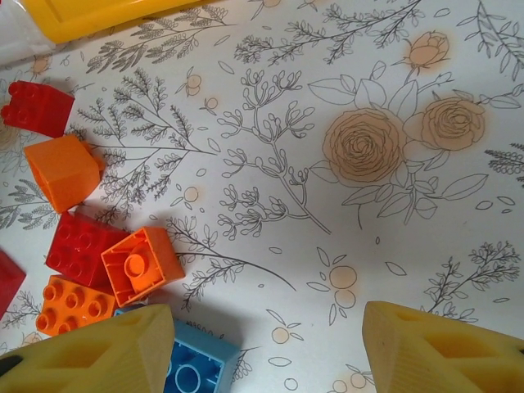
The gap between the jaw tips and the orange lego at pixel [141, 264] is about 10 cm.
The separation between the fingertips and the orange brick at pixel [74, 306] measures 13 cm.
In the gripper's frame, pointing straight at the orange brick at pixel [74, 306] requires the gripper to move down.
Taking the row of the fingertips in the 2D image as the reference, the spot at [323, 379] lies below it.
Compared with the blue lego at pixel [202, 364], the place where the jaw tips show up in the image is higher.
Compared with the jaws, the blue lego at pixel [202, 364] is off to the left.
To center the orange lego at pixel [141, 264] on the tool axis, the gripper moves 7 cm to the left and 3 cm down.
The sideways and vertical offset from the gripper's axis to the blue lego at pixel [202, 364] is 3 cm to the left and 6 cm down.
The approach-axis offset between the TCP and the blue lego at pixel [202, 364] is 3 cm.
